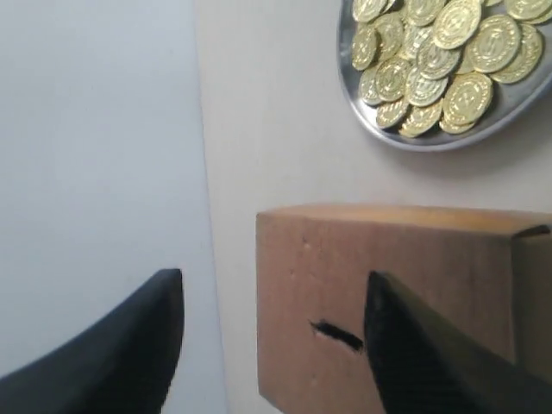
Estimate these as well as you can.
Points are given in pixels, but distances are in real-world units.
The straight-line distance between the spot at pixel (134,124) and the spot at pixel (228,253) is 8.9 in.
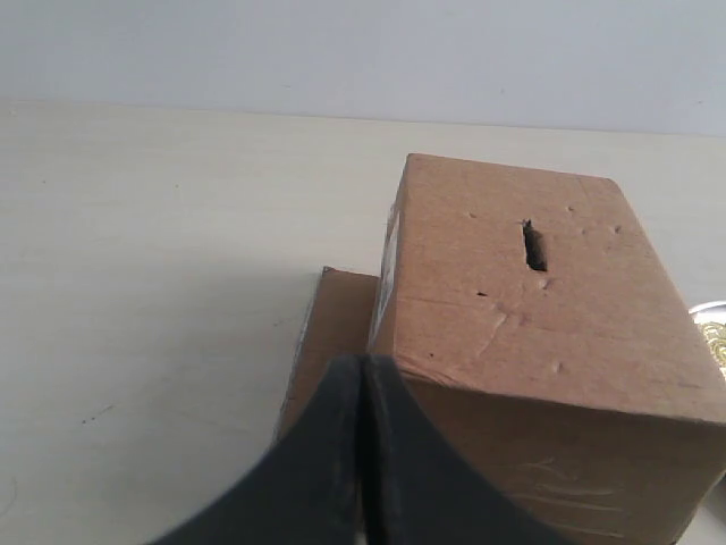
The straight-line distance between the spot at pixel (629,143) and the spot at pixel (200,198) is 19.7 in.
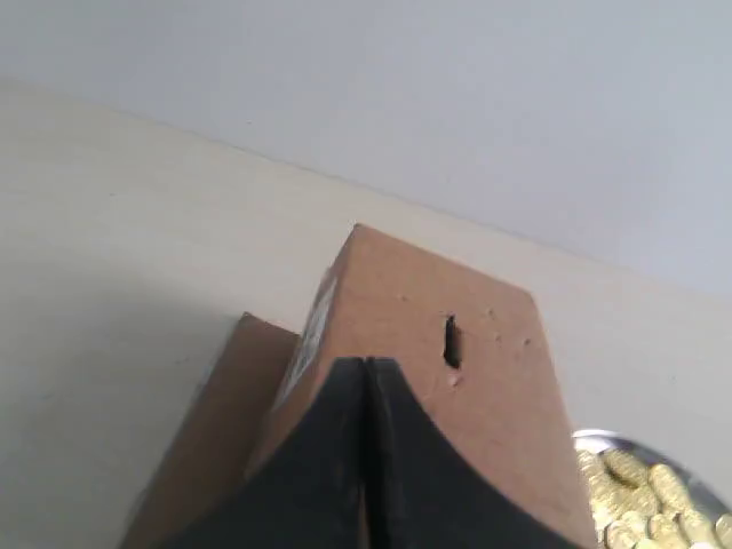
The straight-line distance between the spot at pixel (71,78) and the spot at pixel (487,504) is 26.3 in.
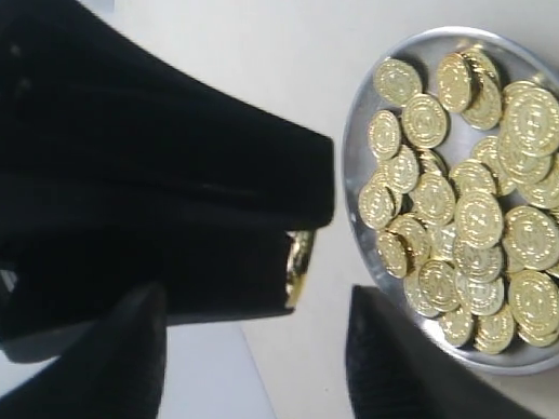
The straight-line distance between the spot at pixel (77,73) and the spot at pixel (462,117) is 10.3 in.
